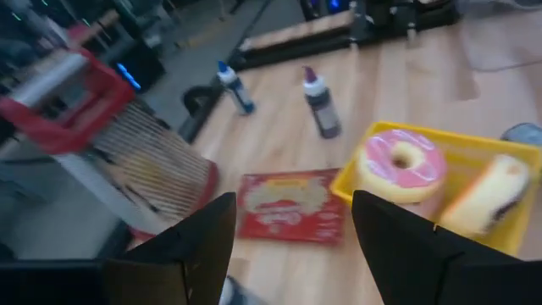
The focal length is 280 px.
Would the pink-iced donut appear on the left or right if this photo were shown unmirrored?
Right.
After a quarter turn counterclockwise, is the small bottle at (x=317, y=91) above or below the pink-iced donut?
Below.
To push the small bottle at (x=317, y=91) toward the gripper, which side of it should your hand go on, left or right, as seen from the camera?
Right.
